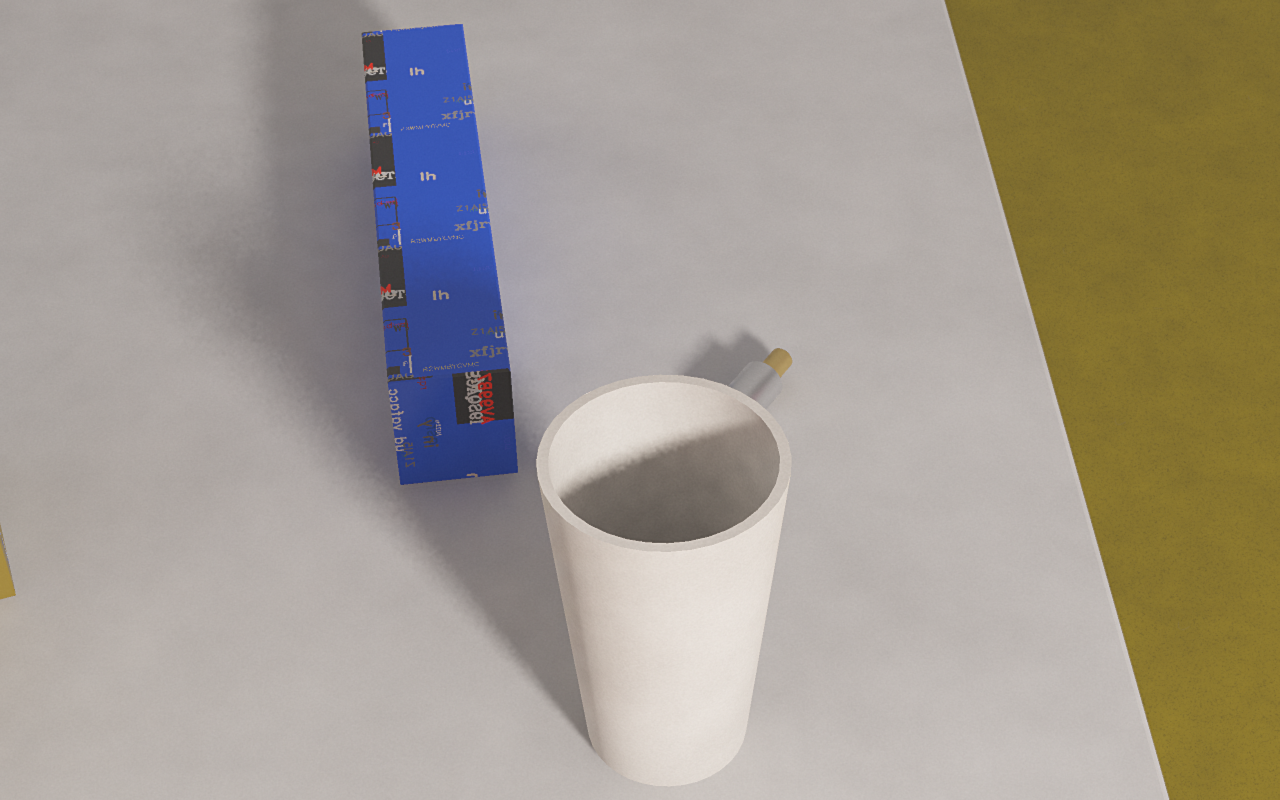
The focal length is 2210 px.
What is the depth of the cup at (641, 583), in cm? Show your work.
True size ≈ 5.8 cm
Opposite edges: (562, 600), (775, 557)
Size in the image = √((775 − 562)² + (600 − 557)²) = 217 px
Depth = focal length × true size / size in the image = 2210 × 5.8 / 217 = 59.1 cm
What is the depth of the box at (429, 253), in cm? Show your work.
True size ≈ 3.8 cm
Opposite edges: (378, 259), (493, 247)
Size in the image = √((493 − 378)² + (259 − 247)²) = 116 px
Depth = focal length × true size / size in the image = 2210 × 3.8 / 116 = 72.4 cm
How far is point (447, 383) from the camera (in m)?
0.69
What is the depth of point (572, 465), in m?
0.59
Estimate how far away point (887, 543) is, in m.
0.70
